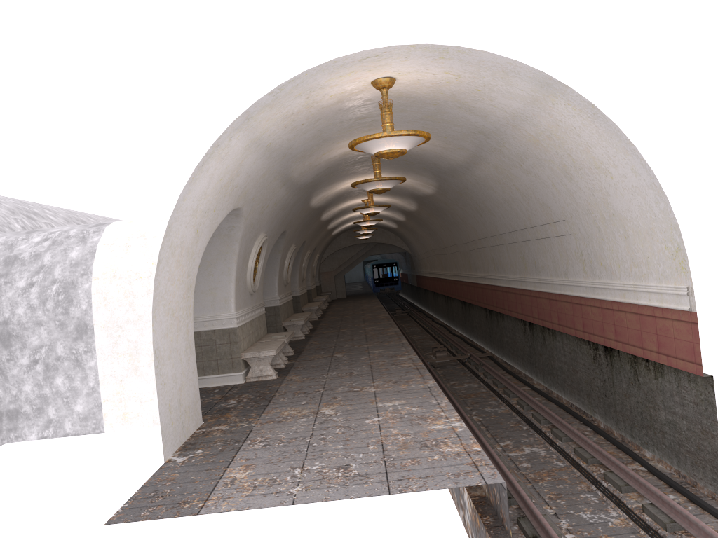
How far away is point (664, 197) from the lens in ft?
21.2

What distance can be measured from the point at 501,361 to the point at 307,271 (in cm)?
1427

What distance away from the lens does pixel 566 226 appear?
958 cm

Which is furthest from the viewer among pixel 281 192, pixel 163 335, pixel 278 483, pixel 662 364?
pixel 281 192

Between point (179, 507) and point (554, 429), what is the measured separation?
617cm

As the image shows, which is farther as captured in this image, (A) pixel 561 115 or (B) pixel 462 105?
(B) pixel 462 105

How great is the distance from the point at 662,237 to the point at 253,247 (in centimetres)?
734

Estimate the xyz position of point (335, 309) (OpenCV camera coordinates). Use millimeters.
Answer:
(-1034, 1805, 27359)

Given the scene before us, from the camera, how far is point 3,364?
801cm

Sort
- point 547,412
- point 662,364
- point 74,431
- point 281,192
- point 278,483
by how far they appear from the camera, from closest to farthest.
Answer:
point 278,483 → point 662,364 → point 74,431 → point 547,412 → point 281,192

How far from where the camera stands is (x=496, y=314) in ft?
53.4

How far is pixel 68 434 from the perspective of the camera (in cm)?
802

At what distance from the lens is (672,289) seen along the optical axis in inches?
267

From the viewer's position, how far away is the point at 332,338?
16150mm

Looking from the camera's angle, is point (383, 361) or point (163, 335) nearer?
point (163, 335)

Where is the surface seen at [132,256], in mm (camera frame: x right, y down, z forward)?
(-3000, -172, 8251)

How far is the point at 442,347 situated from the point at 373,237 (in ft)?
56.9

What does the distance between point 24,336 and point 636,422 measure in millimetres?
8148

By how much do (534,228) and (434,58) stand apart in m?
5.20

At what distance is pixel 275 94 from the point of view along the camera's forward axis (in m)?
6.58

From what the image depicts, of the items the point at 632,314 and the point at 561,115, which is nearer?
the point at 561,115

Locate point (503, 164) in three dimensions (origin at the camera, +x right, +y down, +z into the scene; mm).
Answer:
(2367, -1722, 10214)

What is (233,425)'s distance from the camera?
7680 millimetres
